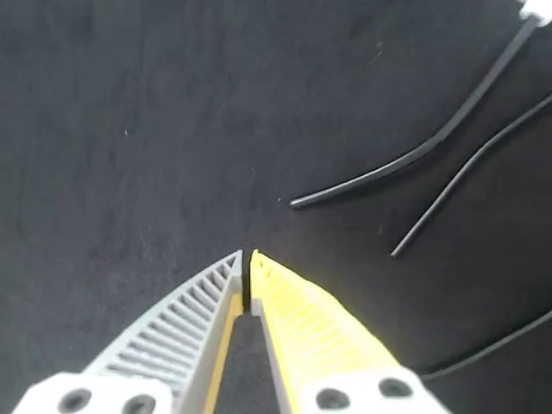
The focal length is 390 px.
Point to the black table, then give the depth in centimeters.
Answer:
[130, 129], 17.9 centimeters

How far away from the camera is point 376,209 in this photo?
0.171m

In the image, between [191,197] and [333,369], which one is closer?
[333,369]

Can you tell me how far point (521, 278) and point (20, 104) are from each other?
23.7 cm

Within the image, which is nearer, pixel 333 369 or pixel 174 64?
pixel 333 369

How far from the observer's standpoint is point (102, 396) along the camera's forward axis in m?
0.069

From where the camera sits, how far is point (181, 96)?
177 millimetres

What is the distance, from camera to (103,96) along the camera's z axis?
0.590 feet

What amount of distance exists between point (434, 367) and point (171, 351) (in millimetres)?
132

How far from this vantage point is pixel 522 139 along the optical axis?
167 millimetres

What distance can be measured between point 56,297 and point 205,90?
0.118m

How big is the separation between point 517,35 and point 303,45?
0.297 ft

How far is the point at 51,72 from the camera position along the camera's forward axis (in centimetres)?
18.2

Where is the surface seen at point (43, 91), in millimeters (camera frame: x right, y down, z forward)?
(-103, -51, 182)

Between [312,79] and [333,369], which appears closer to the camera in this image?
[333,369]

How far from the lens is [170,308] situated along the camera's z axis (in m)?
0.100

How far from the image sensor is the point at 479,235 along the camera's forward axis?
0.169 m

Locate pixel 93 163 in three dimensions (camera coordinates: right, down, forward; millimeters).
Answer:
(-80, -18, 181)
